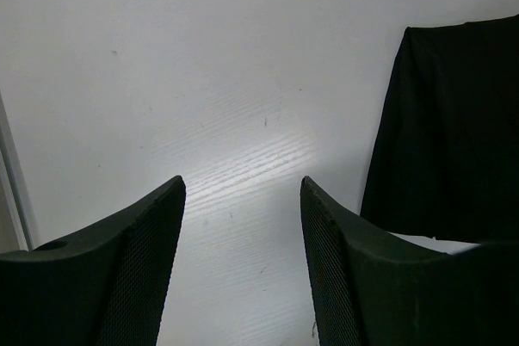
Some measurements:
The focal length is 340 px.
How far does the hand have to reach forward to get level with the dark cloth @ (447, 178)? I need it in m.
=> About 0.10 metres
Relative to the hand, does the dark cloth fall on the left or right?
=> Right
